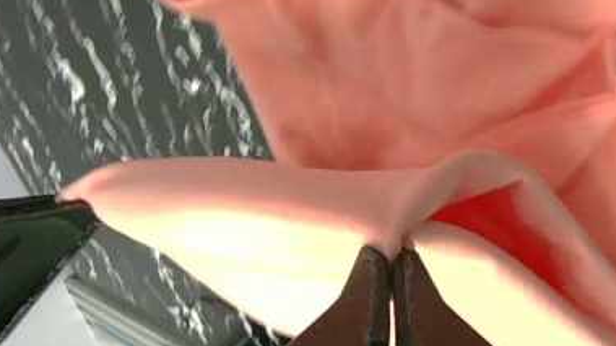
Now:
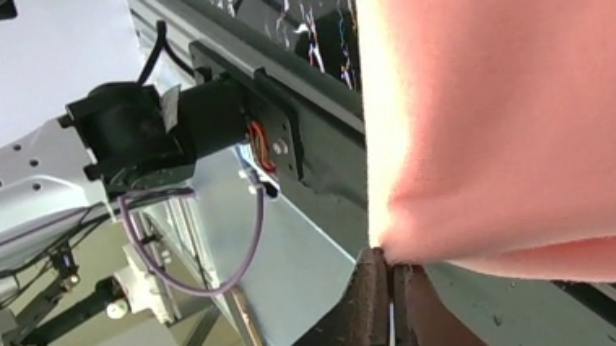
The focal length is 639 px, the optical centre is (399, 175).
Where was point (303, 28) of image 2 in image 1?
out of view
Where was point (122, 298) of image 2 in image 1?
out of view
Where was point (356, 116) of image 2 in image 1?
out of view
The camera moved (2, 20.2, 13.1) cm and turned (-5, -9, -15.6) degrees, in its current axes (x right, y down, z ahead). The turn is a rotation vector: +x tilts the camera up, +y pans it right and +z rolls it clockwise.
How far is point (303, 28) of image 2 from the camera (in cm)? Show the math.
Match in image 1: out of view, so can't triangulate
Depth ≈ 45.2 cm
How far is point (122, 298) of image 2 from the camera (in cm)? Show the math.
Match in image 1: out of view, so can't triangulate
Depth ≈ 149.9 cm
